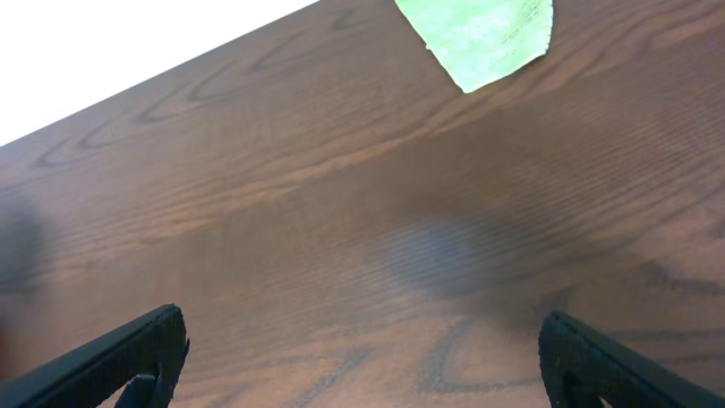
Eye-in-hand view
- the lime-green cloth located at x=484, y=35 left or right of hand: right
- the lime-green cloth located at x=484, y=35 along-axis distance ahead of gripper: 0.38 m
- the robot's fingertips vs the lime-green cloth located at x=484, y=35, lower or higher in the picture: lower
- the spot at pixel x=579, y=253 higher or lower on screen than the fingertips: higher
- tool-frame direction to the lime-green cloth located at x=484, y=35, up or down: up
